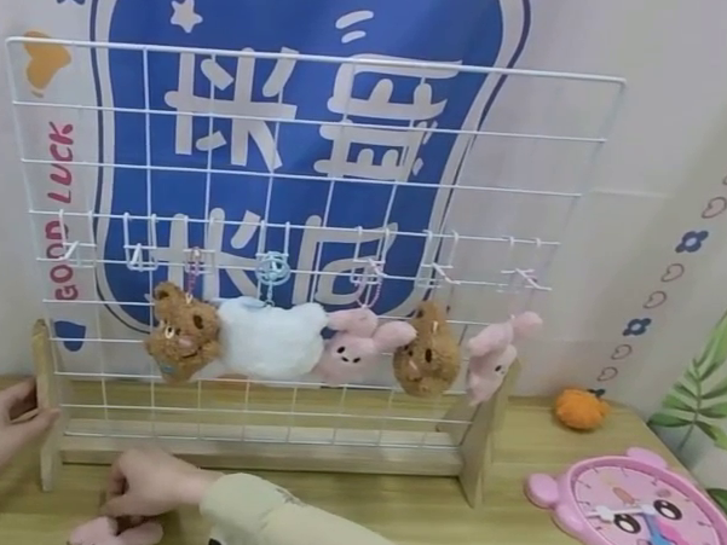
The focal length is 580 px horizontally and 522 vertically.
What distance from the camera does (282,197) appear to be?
1.982 feet

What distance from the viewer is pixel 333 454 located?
651 mm

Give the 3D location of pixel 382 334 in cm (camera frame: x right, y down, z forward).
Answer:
(1.6, 6.1, 53.1)

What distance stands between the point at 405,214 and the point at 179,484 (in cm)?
38.7

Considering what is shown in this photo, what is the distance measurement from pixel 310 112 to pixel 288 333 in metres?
0.23

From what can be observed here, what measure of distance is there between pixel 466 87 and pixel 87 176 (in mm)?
378

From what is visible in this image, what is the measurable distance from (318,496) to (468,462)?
169 millimetres

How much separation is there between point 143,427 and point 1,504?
160 mm

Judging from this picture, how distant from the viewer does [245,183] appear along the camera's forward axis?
599mm

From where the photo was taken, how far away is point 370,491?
64.6cm

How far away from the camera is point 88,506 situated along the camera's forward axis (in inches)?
21.65

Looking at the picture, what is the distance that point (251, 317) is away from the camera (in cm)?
49.9

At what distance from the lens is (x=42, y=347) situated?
0.49 metres

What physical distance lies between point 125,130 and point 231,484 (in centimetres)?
37.5

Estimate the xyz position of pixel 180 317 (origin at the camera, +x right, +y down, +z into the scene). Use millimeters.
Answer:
(-155, 44, 481)

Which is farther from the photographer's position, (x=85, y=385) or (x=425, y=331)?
(x=85, y=385)

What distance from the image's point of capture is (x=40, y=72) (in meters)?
0.47

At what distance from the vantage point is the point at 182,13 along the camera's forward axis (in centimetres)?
48.6

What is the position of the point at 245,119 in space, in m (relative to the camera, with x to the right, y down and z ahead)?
(-0.113, -0.167, 0.558)
